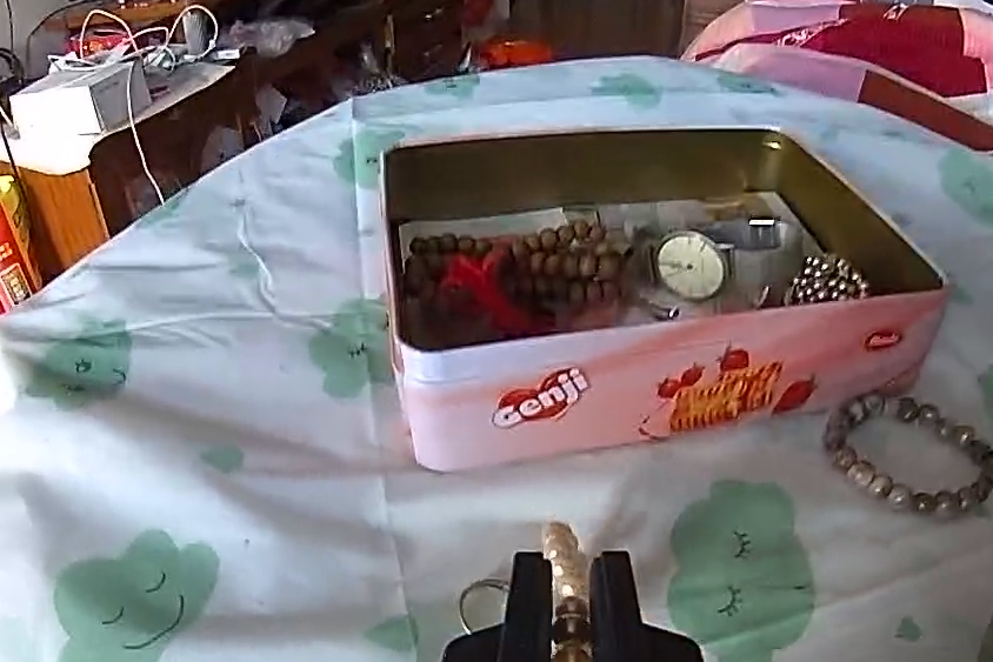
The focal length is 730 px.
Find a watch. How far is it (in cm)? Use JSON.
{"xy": [688, 263], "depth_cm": 28.7}
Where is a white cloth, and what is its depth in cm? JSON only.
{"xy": [186, 449], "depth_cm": 21.0}
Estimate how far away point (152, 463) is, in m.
0.20
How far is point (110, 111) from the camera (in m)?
0.90
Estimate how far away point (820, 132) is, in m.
0.42
